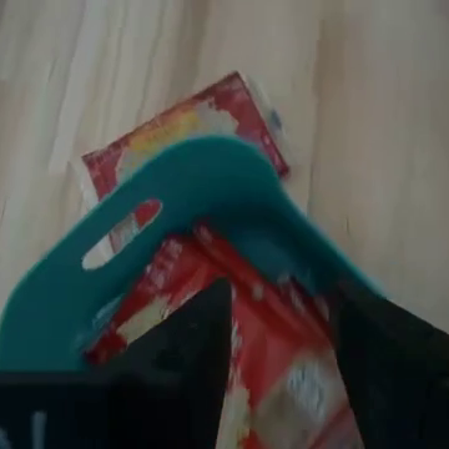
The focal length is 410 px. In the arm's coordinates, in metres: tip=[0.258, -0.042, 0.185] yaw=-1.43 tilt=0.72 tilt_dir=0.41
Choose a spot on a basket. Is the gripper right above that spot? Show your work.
Basket: at (212, 181)
Going straight down, the gripper lands at: (317, 335)
Error right in the picture ≈ -0.058 m
Error up in the picture ≈ 0.091 m
Picture right, in the arm's axes = (cos(yaw), sin(yaw)) = (cos(-1.43), sin(-1.43)) = (0.140, -0.990)
Picture up, in the arm's axes = (-sin(yaw), cos(yaw)) = (0.990, 0.140)
Move = error right · picture right + error up · picture up = -0.058 · (0.140, -0.990) + 0.091 · (0.990, 0.140) = (0.082, 0.070) m
Goal = tip + move = (0.258, -0.042) + (0.082, 0.070) = (0.340, 0.028) m
Length of the move = √(0.082² + 0.070²) = 0.108 m
Lined up (within 0.02 m)? 0.108 ≥ 0.02, so no
